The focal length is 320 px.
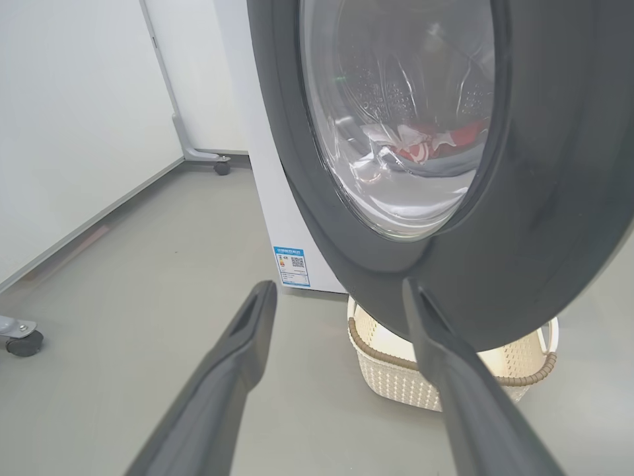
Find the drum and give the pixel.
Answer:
(387, 93)

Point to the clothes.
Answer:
(434, 143)

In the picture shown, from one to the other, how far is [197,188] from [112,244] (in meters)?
0.367

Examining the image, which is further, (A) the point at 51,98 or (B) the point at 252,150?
(A) the point at 51,98

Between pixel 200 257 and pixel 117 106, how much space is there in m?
0.566

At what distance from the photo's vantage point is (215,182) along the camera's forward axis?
1.258 metres

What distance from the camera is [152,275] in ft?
2.760

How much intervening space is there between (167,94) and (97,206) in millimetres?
488

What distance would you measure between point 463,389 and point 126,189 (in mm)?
1241

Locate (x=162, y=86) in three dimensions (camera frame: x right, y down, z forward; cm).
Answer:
(-54.8, -53.5, 118.8)

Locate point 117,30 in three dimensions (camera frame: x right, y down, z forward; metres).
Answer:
(-0.591, -0.618, 0.991)

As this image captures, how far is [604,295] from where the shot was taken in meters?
0.640

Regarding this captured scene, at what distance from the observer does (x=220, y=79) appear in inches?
45.06

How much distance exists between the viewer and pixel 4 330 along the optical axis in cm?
65.6

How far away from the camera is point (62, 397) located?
0.574 m

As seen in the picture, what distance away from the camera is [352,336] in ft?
1.459

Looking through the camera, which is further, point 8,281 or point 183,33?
point 183,33

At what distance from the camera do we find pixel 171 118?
4.101ft

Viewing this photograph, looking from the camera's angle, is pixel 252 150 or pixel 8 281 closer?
pixel 252 150
